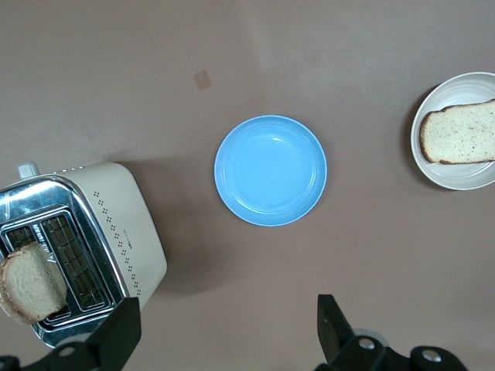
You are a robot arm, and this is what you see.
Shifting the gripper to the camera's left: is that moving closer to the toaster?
yes
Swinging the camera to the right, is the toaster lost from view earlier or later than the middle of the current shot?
earlier
